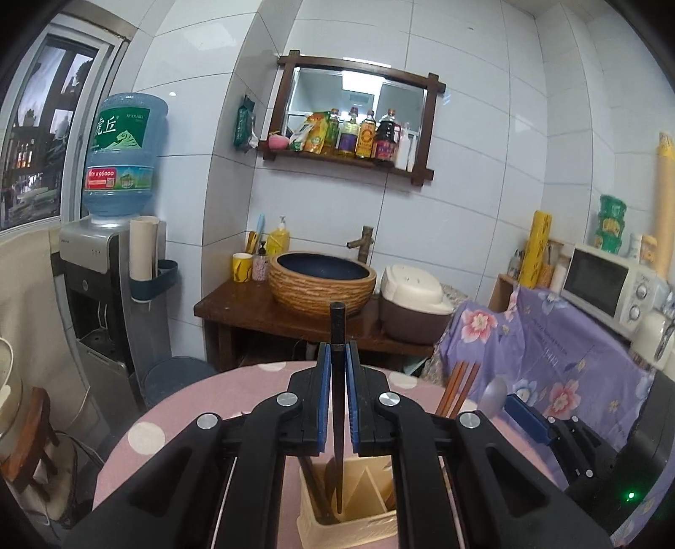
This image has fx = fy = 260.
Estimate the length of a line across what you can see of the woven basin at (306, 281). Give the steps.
Actual size: about 33.7 cm
Opposite edges: (269, 276), (371, 294)
Size in pixels = sqrt((371 - 269)^2 + (294 - 276)^2) = 104 px
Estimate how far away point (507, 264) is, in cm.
115.2
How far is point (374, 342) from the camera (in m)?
0.754
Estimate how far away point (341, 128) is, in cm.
92.9
